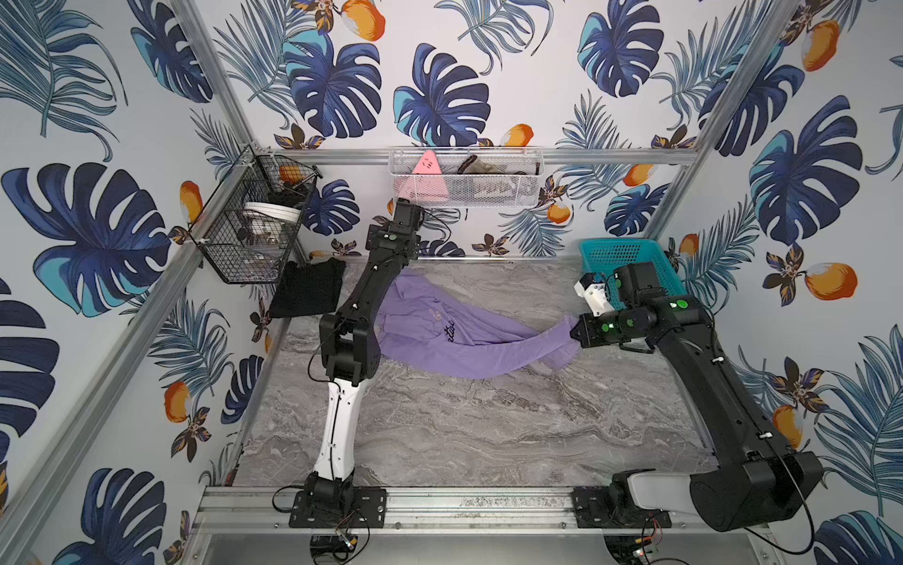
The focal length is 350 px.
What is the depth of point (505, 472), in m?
0.81
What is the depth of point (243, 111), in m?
0.88
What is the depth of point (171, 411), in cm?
68.6
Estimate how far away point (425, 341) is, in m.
1.01
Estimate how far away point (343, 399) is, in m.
0.65
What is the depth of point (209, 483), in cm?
80.1
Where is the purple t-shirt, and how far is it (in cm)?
(430, 327), 105.1 cm
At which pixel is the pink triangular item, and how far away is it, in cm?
(426, 182), 88.3 cm
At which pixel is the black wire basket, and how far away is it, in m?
(246, 233), 0.945 m
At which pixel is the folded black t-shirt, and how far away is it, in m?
(318, 282), 1.139 m
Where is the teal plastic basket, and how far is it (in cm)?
(604, 257), 118.7 cm
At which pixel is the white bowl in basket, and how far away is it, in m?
(279, 213), 0.814 m
